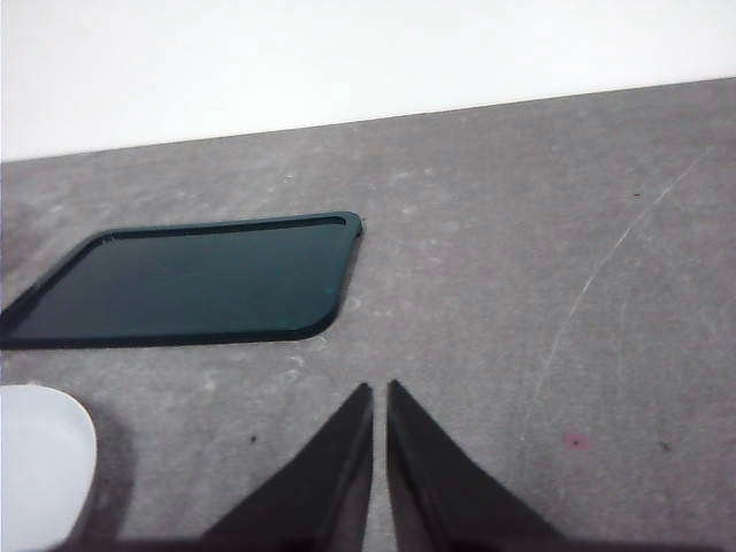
Input: The white plate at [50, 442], left or right of the fingertips, and how much? Round it. Tell me briefly.
Output: Probably 7 in left.
Input: The dark tray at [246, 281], left or right of the fingertips, and how much? Round it. Tell me briefly.
Output: Probably 4 in left.
Input: Along the line the hand is pointing, how far ahead of the fingertips does the white plate lie? Round it. Tell me briefly.
Output: The white plate is 5 in ahead.
Input: In this wrist-cam shot, should you move up or down to point straight at the white plate? Tell me briefly.
Output: Camera frame says down.
